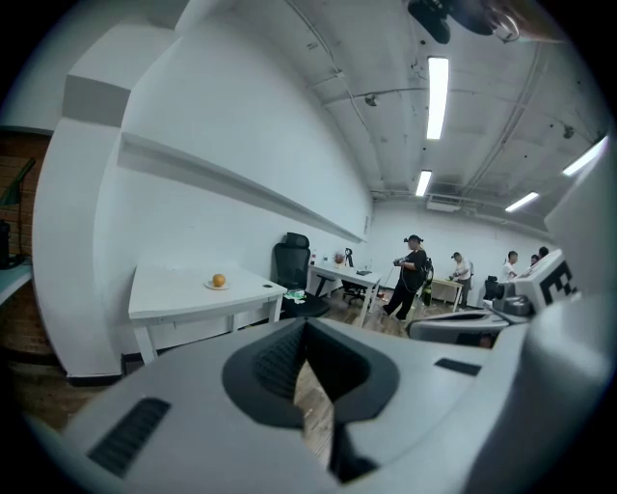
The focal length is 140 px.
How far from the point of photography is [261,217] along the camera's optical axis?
1343 millimetres

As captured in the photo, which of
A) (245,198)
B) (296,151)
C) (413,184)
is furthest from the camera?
(413,184)

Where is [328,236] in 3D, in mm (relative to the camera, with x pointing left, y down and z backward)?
(-351, -176, -2507)

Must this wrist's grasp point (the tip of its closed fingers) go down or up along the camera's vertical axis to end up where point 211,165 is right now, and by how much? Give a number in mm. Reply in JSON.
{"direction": "up", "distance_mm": 595}

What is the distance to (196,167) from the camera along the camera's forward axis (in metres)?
0.78

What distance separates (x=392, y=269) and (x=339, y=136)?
4010 mm

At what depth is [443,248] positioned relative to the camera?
349.8 cm

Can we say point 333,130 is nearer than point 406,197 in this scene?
Yes

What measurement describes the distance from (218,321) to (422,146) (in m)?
4.05

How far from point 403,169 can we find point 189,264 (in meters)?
4.18

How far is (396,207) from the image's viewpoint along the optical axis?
13.957ft

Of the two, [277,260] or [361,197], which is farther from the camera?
[361,197]

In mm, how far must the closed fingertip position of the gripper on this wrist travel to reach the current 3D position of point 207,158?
1066

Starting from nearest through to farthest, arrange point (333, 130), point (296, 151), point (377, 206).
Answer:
point (296, 151), point (333, 130), point (377, 206)

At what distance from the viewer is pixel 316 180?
171.6 cm

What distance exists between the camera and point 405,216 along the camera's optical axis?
4110mm

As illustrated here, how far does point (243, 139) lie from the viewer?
87.3cm

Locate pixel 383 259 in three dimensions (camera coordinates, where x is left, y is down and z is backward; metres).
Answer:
(-2.445, 0.396, -4.421)

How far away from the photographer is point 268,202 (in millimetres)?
1376

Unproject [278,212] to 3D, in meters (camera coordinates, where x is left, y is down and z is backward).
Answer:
(0.318, -0.364, -1.504)

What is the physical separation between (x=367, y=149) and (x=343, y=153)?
589 mm

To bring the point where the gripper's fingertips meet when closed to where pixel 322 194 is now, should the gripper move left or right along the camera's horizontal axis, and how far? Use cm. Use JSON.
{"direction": "right", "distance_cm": 18.5}

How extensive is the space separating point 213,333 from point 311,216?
5.864 ft

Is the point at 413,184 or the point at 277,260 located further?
the point at 413,184

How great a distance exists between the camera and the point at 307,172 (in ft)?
5.05

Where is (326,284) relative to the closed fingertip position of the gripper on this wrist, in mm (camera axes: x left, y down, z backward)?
(-348, 675, -2666)

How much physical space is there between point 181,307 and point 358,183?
11.459 ft
